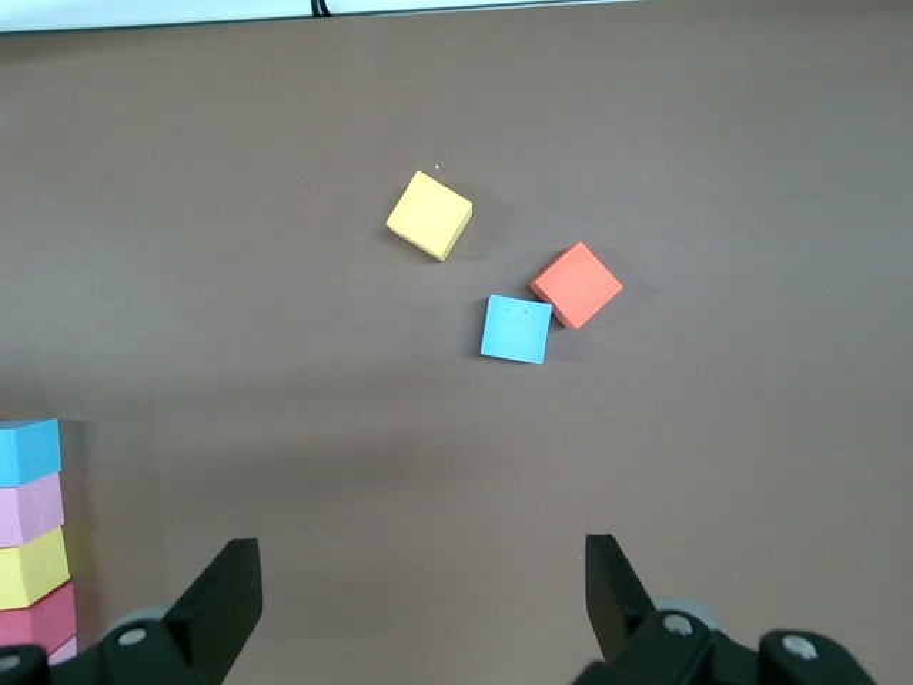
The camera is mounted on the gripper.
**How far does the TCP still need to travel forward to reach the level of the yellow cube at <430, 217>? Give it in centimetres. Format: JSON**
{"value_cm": 38.1}

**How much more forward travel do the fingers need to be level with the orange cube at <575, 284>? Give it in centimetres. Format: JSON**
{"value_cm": 37.5}

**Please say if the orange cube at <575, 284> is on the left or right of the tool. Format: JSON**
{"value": "right"}

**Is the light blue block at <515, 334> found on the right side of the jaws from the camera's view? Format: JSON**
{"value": true}

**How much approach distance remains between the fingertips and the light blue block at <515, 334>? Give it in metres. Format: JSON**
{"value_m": 0.375}

